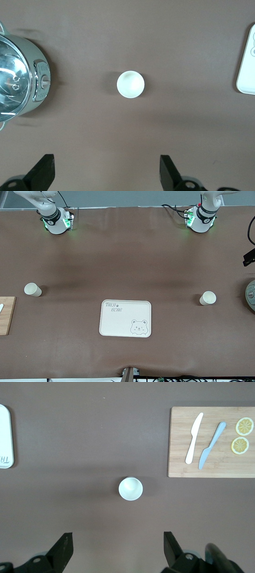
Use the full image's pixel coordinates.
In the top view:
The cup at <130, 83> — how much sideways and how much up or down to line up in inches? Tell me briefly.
1.8 in to the right and 2.7 in up.

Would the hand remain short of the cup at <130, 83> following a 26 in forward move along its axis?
No.

